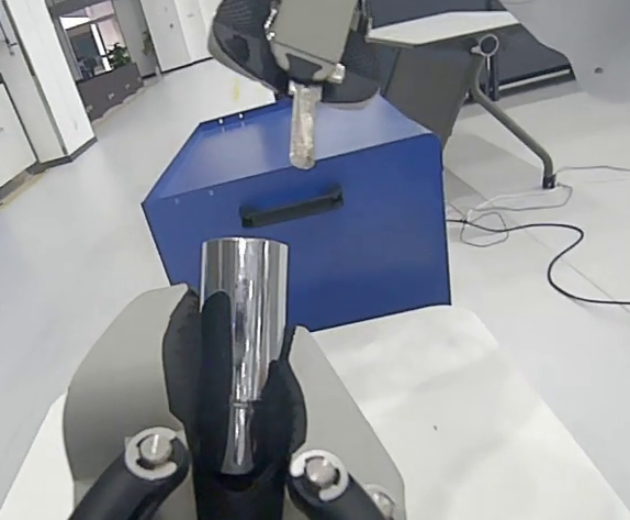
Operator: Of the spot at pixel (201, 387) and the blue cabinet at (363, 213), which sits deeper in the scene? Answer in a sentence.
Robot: Between the spot at pixel (201, 387) and the blue cabinet at (363, 213), the one lying at greater depth is the blue cabinet at (363, 213).
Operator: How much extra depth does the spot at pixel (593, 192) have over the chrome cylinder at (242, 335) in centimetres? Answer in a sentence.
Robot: The spot at pixel (593, 192) is farther from the camera than the chrome cylinder at (242, 335) by 241.0cm.
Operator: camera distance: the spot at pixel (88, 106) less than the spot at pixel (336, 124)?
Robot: Nope
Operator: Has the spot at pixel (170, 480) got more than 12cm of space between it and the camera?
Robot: Nope
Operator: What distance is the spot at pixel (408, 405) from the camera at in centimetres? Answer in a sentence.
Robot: From the lens, the spot at pixel (408, 405) is about 57.3cm away.
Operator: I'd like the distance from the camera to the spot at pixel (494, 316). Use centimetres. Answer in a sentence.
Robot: The distance from the camera to the spot at pixel (494, 316) comes out to 179.0cm.
